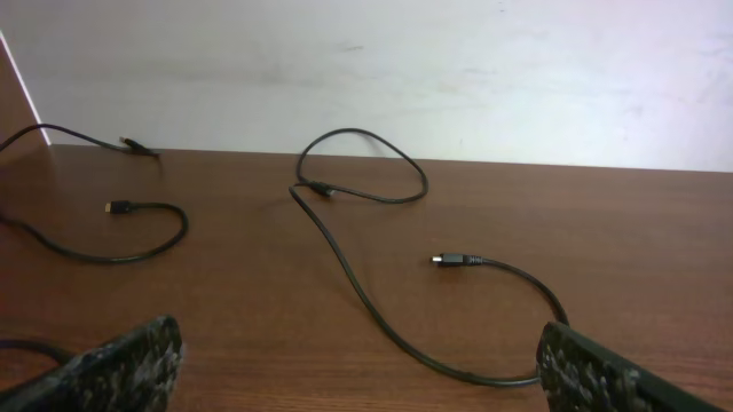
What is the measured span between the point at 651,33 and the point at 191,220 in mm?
672

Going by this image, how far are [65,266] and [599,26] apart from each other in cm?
72.0

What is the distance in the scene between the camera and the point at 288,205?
1.590 feet

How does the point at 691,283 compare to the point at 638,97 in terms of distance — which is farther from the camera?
the point at 638,97

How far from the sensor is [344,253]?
0.401 meters

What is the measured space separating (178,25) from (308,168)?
0.281 meters

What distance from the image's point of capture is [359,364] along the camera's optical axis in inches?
11.19

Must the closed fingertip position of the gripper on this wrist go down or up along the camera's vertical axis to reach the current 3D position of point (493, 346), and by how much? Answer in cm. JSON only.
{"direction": "down", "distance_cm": 8.0}

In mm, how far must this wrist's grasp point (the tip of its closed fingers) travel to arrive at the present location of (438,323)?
245

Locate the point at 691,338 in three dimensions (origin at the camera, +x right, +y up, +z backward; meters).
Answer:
(0.278, -0.113, -0.315)

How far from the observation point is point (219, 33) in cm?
54.3

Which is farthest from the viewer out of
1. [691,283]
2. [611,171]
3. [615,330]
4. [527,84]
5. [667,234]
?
[611,171]

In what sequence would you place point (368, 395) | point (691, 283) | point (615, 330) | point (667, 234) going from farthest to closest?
point (667, 234), point (691, 283), point (615, 330), point (368, 395)

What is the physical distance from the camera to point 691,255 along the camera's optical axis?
0.416m

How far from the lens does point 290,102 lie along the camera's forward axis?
1.942ft

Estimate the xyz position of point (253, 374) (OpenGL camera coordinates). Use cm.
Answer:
(-8.4, -12.4, -27.4)

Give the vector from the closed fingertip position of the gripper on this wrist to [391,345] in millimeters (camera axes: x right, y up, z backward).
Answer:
(20, -78, -206)

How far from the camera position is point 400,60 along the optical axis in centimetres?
55.3

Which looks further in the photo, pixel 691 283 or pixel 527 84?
pixel 527 84

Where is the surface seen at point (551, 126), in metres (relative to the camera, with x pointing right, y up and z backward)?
(0.296, 0.129, -0.595)

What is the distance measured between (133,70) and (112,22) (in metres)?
0.068

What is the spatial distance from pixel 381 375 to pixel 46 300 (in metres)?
0.305

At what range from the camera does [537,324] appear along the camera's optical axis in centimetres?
32.4

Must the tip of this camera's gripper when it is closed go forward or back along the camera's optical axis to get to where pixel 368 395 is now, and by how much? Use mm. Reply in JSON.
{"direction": "forward", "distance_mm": 168}

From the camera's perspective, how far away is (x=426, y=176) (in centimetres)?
56.7

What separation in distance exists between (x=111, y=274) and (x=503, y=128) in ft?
1.839

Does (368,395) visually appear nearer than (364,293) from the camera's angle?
Yes
